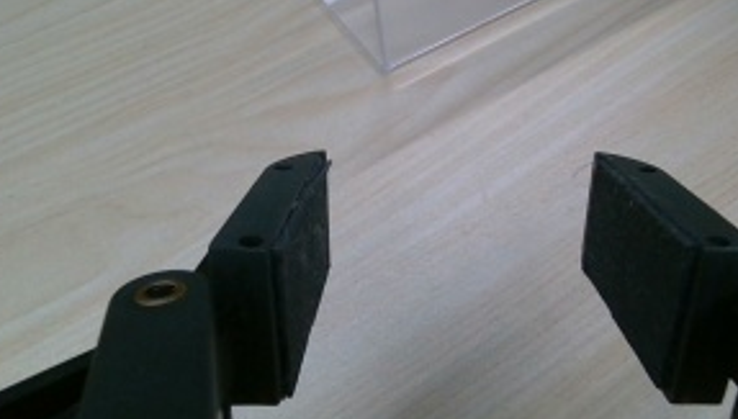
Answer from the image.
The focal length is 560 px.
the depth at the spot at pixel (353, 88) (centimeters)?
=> 19.6 centimeters
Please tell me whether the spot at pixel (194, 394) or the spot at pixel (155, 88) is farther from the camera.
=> the spot at pixel (155, 88)
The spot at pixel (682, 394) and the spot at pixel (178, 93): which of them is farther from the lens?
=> the spot at pixel (178, 93)
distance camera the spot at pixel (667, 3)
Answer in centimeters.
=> 20.0 centimeters
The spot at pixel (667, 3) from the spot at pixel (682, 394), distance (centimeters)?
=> 17.7 centimeters
